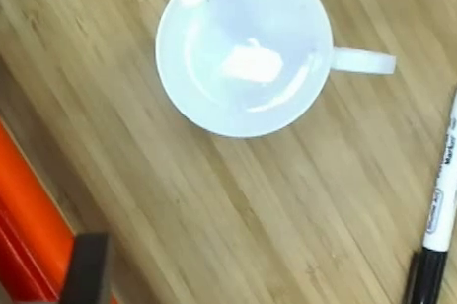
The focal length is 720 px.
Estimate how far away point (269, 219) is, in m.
0.393
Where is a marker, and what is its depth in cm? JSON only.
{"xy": [450, 183], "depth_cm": 36.7}
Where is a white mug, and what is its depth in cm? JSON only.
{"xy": [236, 50], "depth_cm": 30.3}
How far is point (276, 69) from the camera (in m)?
0.301
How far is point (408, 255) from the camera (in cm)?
38.6
